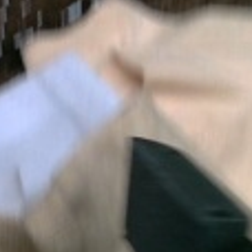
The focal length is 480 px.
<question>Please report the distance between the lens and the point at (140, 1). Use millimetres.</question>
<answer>266</answer>
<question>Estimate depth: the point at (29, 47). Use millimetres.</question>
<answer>221</answer>
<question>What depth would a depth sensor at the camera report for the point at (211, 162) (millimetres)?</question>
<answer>193</answer>
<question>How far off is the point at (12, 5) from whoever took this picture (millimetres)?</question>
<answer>205</answer>
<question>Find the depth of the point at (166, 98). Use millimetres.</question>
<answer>202</answer>
